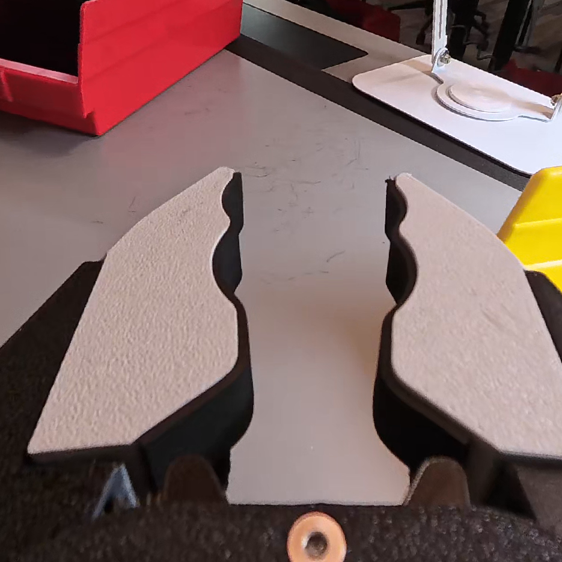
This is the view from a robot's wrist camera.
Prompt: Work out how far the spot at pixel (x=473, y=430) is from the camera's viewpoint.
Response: 6.7 centimeters.

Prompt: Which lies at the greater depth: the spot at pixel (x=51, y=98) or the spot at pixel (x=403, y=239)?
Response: The spot at pixel (x=51, y=98).

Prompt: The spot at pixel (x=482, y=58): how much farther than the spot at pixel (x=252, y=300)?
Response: 219.6 centimeters.

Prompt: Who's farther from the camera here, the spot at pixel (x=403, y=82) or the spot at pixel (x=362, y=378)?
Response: The spot at pixel (x=403, y=82).

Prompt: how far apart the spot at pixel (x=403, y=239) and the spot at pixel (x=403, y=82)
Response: 43.8 centimeters.

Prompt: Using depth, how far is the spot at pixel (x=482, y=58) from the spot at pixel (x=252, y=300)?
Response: 278.6 centimeters.

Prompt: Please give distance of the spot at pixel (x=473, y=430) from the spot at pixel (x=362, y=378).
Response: 17.3 centimeters.

